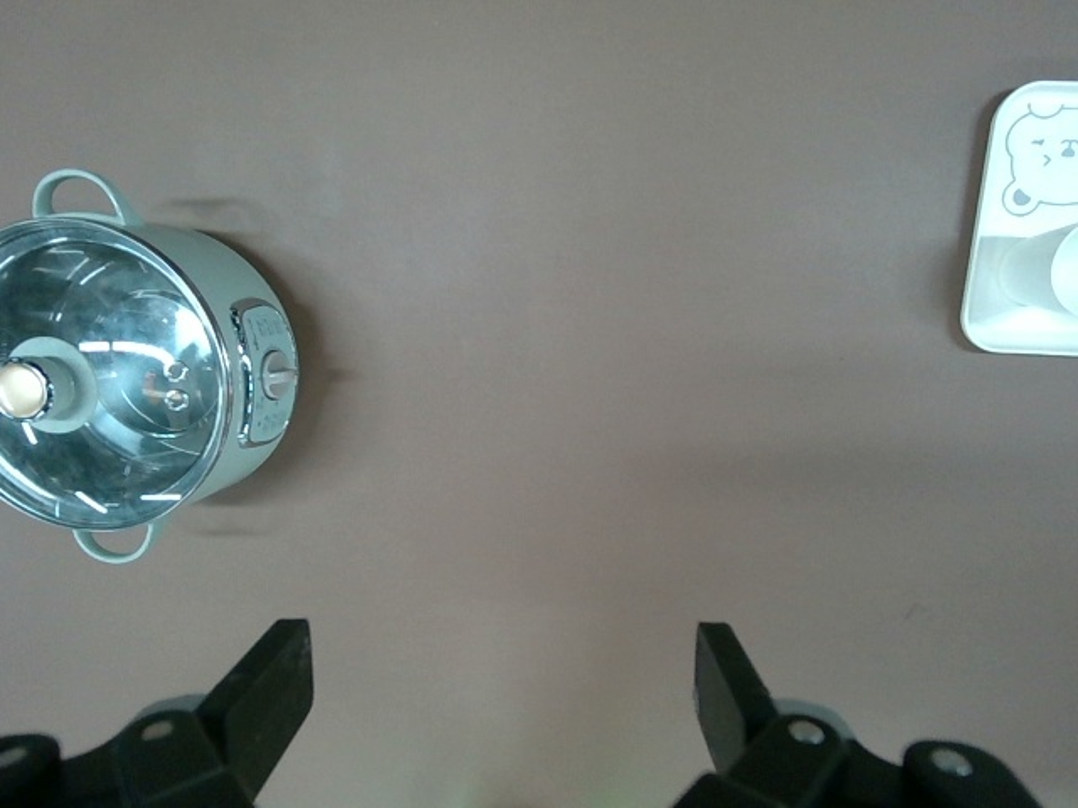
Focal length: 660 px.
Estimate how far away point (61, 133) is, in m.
0.596
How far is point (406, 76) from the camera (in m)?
0.568
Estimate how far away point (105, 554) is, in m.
0.538
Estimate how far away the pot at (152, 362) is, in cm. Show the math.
True size ≈ 26.2 cm
Opposite edges: (26, 512), (204, 236)
Size in pixels = √((204 − 26)² + (512 − 236)²) = 328 px
Distance = focal length × true size ÷ size in pixels = 660 × 26.2 ÷ 328 = 52.7 cm
